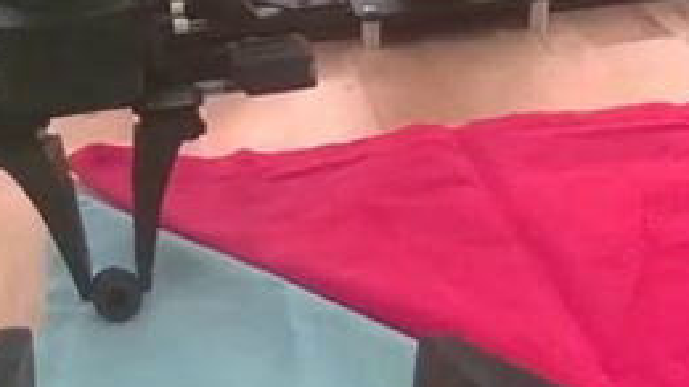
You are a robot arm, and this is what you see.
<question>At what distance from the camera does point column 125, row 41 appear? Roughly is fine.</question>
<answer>Approximately 0.29 m.</answer>
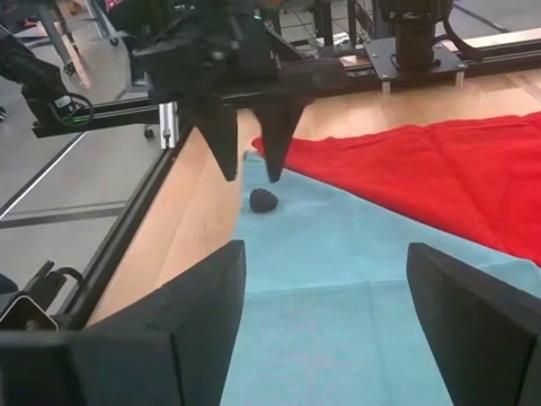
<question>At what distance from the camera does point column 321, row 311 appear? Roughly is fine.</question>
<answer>Approximately 0.26 m.</answer>
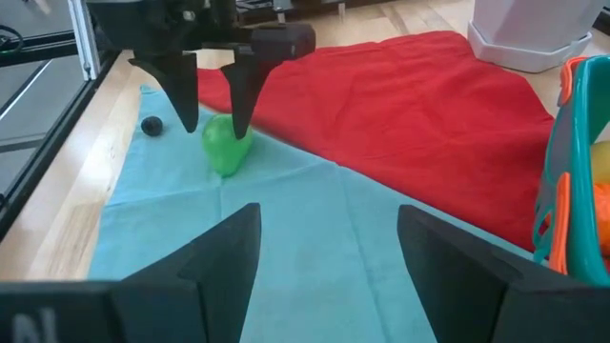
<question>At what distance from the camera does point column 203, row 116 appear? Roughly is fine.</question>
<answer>Approximately 0.38 m.</answer>
